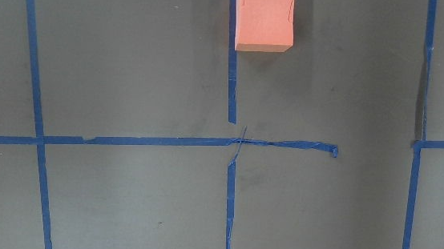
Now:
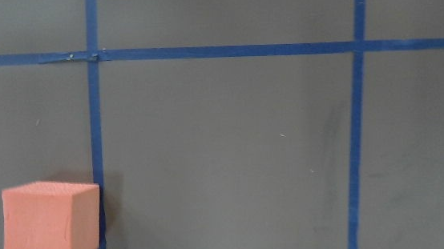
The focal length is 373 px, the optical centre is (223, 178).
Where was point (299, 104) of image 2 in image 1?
out of view
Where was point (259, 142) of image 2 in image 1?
[158, 13]
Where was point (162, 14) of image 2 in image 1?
out of view
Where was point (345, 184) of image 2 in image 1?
[226, 50]
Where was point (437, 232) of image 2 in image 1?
[297, 92]
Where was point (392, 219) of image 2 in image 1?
[262, 80]
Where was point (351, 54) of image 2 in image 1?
out of view
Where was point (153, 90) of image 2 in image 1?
out of view
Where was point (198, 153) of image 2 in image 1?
[111, 20]
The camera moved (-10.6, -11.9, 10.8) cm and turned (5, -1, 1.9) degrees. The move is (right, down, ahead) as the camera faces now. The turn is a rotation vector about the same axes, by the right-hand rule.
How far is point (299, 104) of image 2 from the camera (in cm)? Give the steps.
Same point in image 1: out of view, so can't triangulate
Depth ≈ 33.9 cm
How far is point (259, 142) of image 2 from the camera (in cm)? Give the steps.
Same point in image 1: (158, 13)
Lens distortion: small
Without the rotation = (158, 13) rotated by (-5, 1, -1.9) degrees = (162, 53)
Disparity in x = 162 − 259 = -97 px
Pixels from centre = 162 − 223 = -61 px
Depth = (focal length × move right − pixels from centre × move ahead) ÷ disparity = (373 × (-10.6) − (-61) × 10.8) ÷ (-97) = (-3953.8 − (-658.8)) ÷ (-97) = -3295 ÷ (-97) = 34.0 cm
